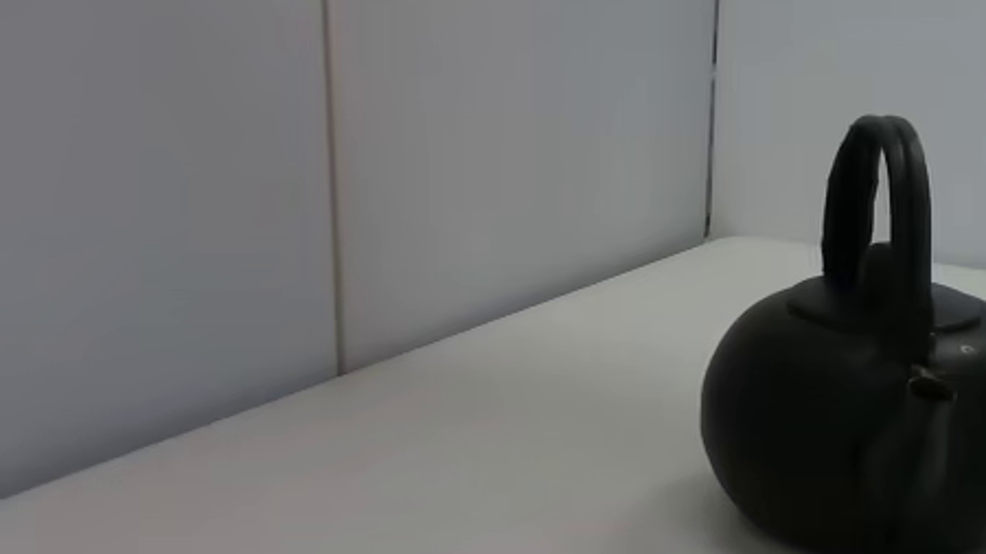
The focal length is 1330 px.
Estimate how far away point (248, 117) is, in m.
0.594
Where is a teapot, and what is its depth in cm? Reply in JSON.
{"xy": [884, 408], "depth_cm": 43.8}
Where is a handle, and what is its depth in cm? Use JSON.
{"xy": [879, 134], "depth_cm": 46.8}
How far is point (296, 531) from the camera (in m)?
0.498
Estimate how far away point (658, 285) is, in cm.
86.6
